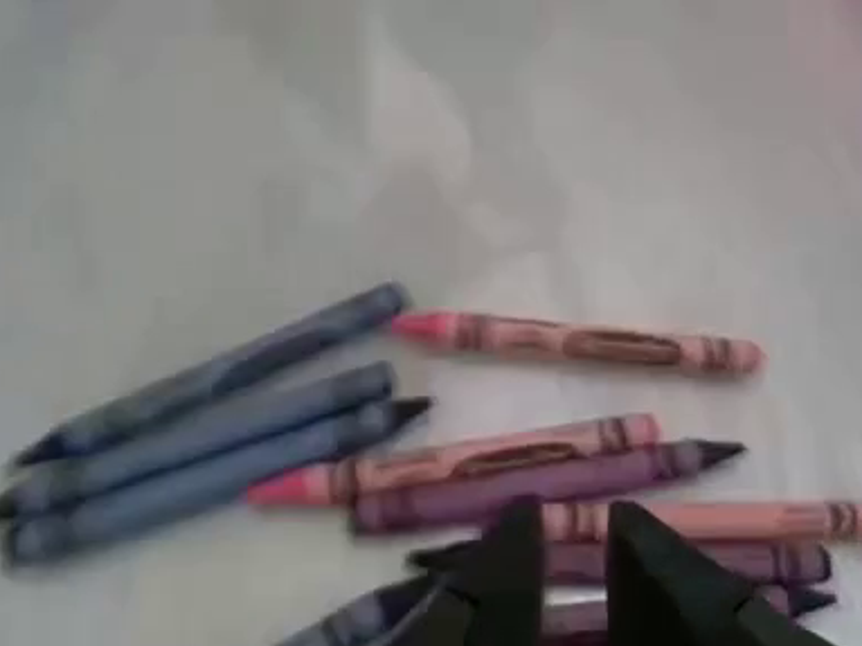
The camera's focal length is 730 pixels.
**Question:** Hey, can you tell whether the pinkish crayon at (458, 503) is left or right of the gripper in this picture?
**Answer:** left

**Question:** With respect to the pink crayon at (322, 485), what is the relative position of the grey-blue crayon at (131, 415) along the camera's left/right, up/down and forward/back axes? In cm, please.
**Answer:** 4.5 centimetres left, then 1.6 centimetres up, then 0.4 centimetres forward

